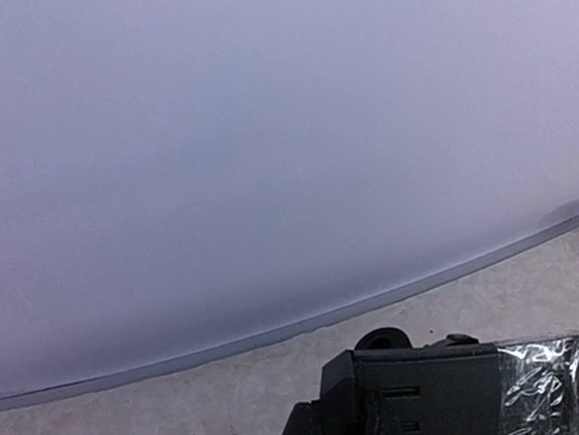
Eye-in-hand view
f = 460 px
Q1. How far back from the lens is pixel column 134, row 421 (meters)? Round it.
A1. Approx. 0.41 meters

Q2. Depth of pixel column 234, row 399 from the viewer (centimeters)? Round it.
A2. Approx. 42 centimeters

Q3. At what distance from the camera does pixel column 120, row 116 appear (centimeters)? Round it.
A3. Approx. 35 centimeters

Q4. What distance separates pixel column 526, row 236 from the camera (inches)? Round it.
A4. Approx. 22 inches

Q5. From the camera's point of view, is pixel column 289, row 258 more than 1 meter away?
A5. No

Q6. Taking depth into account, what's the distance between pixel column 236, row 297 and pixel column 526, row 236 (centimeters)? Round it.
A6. Approx. 40 centimeters

